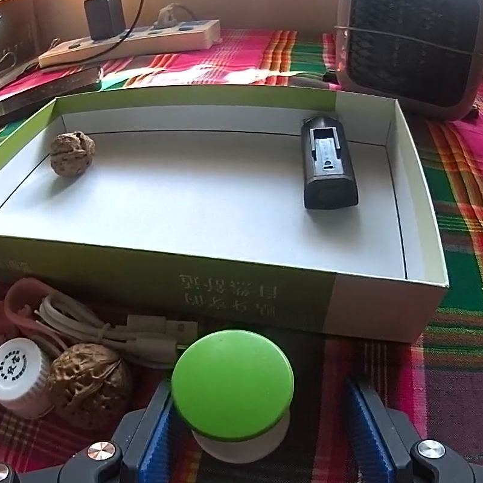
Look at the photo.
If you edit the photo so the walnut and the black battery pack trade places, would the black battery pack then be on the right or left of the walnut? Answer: left
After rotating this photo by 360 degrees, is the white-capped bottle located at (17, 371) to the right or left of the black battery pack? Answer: left
